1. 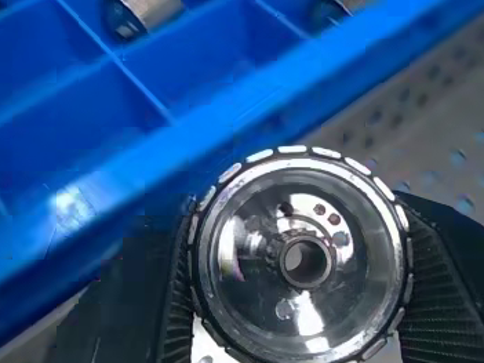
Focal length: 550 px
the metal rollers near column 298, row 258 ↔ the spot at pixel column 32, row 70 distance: 0.200 meters.
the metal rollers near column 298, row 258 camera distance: 0.085 meters.
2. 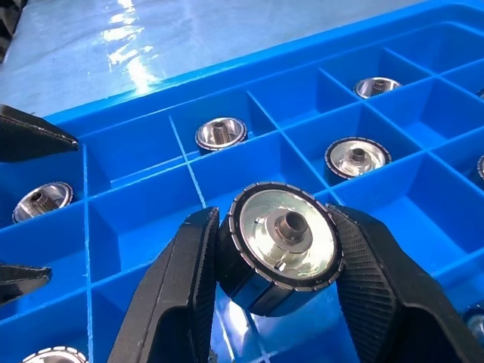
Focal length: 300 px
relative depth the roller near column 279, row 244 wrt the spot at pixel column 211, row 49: -0.286 meters.
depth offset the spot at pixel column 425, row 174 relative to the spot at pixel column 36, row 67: -0.242 meters.
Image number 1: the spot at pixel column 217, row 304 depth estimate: 0.086 meters.
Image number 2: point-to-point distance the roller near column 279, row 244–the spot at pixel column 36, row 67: 0.464 meters.
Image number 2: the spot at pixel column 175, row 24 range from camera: 0.434 meters.
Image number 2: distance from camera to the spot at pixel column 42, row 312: 0.119 meters.
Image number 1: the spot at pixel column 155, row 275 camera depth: 0.073 meters.
